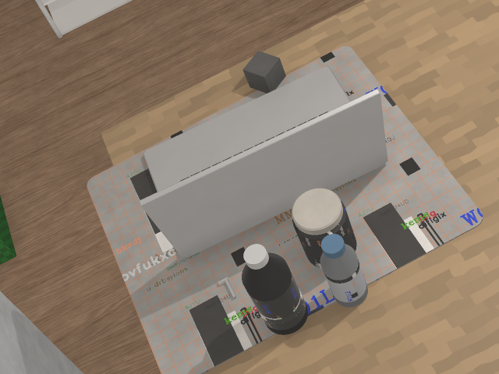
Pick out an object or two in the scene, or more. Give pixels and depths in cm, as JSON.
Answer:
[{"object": "block", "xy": [264, 72], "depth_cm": 148.6}, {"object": "laptop", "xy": [264, 166], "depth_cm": 121.3}]

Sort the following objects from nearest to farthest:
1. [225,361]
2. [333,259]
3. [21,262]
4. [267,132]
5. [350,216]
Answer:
[333,259] < [225,361] < [350,216] < [267,132] < [21,262]

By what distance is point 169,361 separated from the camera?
127.1cm

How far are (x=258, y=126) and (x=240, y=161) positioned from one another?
0.986 ft

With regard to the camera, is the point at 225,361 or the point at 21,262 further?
the point at 21,262

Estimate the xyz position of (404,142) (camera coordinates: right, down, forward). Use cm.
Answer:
(23.9, -6.9, 138.2)

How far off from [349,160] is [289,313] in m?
0.249

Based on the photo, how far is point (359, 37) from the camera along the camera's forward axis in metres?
1.541

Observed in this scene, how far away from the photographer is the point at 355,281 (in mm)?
1197

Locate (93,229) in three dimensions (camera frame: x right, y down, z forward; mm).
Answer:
(-471, 128, 2700)

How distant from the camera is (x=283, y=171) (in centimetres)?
124.7

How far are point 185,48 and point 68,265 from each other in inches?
34.41

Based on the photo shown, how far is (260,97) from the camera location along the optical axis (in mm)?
1503

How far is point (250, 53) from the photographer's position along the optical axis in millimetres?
2955

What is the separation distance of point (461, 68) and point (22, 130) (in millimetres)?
1951

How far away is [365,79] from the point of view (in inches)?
58.23

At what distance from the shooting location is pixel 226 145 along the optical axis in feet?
4.796

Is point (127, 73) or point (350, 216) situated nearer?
point (350, 216)
